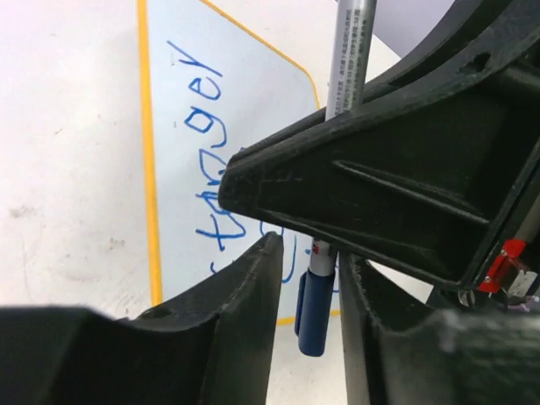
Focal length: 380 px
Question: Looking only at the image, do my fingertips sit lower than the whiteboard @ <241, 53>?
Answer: Yes.

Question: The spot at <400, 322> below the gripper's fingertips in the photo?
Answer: Yes.

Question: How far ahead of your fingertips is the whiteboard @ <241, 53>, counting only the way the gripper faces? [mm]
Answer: 326 millimeters ahead.

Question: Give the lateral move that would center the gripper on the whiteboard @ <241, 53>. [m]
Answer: That's 0.091 meters left.

